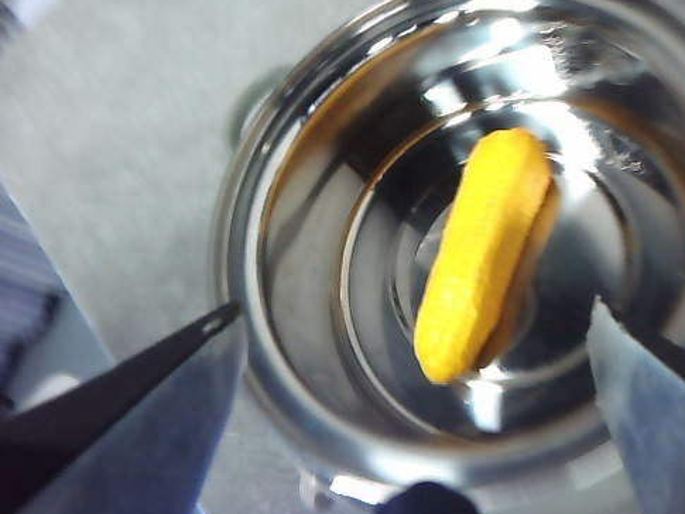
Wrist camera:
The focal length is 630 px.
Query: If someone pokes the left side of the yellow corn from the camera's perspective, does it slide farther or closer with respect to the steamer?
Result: Farther
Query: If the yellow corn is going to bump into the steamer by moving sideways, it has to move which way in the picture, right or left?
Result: Left
